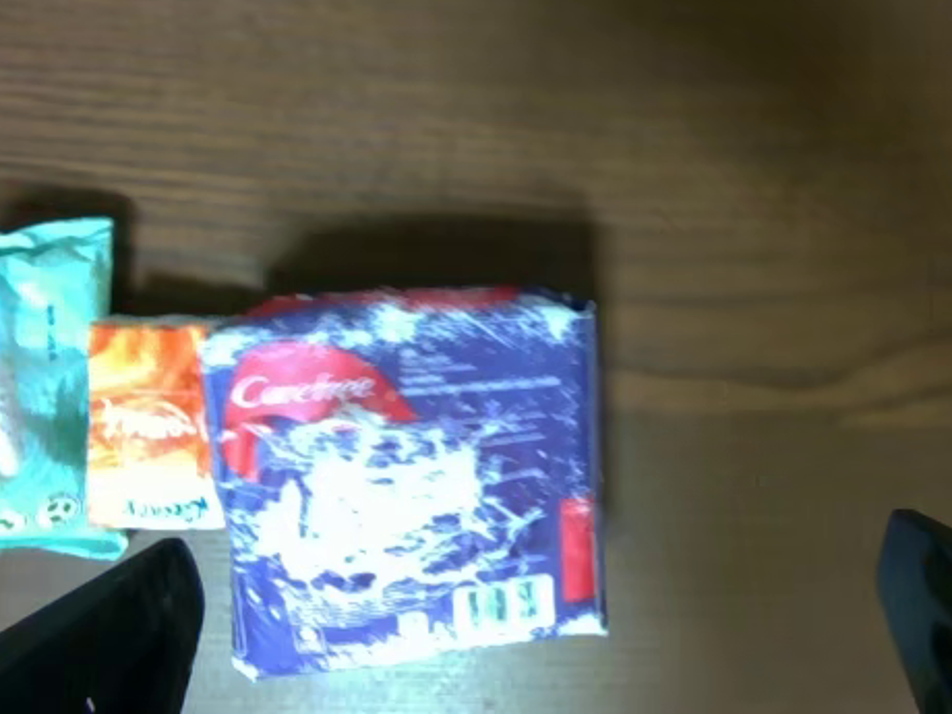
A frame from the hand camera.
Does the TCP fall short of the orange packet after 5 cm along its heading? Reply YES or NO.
YES
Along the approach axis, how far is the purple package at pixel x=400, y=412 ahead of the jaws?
Approx. 10.1 cm
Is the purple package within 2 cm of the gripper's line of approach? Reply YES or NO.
NO
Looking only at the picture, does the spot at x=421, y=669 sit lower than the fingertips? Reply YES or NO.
YES
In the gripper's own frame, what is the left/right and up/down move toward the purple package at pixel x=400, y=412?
Left: 3.7 cm, down: 3.2 cm
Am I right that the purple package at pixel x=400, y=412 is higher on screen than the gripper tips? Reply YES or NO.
YES
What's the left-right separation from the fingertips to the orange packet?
Left: 12.7 cm
